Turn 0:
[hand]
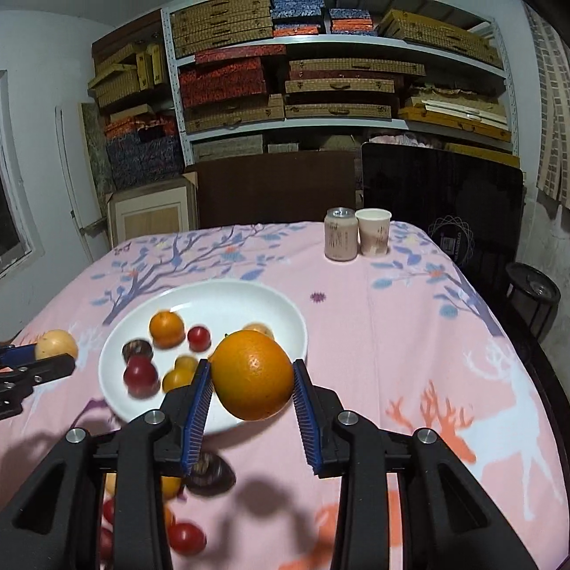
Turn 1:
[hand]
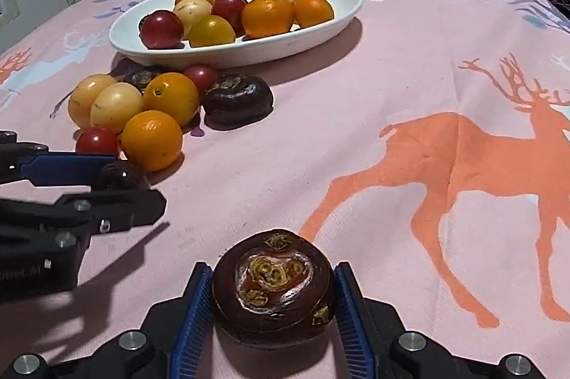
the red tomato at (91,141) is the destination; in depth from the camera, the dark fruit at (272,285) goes farther
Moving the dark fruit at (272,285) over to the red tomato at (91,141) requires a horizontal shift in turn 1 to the left.
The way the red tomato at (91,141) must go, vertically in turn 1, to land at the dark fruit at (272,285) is down.
